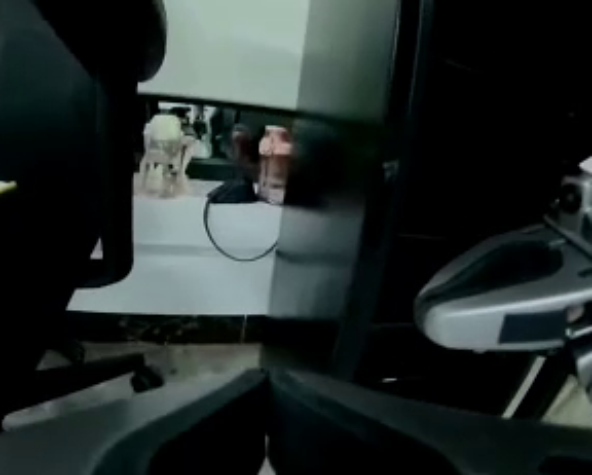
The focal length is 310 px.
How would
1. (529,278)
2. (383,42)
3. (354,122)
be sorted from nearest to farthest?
(529,278), (383,42), (354,122)

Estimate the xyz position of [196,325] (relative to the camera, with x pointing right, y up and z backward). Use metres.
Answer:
(-0.254, -0.231, -0.764)

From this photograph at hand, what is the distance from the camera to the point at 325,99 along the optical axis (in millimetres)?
408

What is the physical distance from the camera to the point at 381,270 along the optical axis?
0.305m

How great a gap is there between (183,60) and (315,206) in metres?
0.578

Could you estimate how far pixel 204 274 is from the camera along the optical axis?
720 millimetres

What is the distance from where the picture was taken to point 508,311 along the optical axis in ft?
0.469

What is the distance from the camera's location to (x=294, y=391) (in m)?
0.095

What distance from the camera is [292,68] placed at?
30.83 inches

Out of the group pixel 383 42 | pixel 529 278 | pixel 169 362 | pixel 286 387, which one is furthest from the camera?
pixel 169 362

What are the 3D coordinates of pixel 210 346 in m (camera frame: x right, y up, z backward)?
(-0.223, -0.294, -0.789)

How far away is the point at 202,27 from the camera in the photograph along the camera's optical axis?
2.233ft

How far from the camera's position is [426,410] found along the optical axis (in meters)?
0.070

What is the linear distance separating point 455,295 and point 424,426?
0.143m

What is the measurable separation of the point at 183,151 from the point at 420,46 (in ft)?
1.862

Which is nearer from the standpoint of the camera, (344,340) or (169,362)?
(344,340)

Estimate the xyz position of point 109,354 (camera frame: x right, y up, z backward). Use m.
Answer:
(-0.470, -0.308, -0.693)

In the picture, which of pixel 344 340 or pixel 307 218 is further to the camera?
pixel 307 218

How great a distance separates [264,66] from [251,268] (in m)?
0.535

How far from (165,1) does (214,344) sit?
36.26 inches

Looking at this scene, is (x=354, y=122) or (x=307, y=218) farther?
(x=307, y=218)

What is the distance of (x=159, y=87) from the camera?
0.700 m

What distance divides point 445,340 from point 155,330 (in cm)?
74.7
